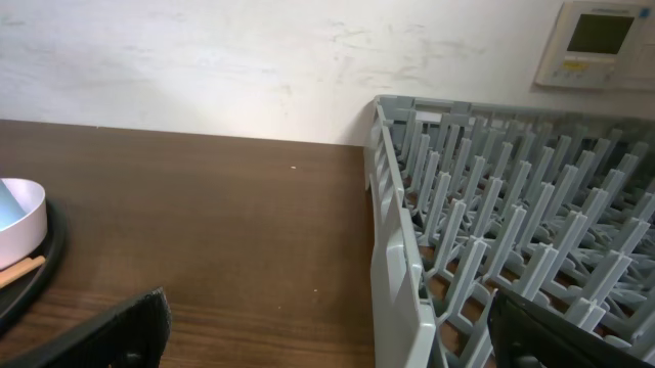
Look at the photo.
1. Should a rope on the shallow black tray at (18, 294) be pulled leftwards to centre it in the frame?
no
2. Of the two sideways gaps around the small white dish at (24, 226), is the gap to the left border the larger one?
no
